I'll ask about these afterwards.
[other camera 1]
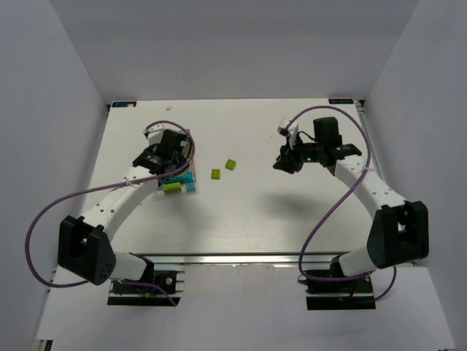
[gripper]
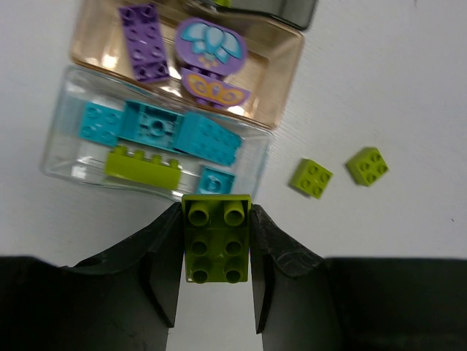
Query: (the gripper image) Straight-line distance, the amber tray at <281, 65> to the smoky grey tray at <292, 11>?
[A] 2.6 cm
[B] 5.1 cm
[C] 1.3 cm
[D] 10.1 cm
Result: B
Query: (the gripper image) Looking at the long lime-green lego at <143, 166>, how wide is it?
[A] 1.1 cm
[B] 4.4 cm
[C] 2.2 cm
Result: C
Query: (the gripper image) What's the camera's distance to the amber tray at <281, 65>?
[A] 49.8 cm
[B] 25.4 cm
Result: B
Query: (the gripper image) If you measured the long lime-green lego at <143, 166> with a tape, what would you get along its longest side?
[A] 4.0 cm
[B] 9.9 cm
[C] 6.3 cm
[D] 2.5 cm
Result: C
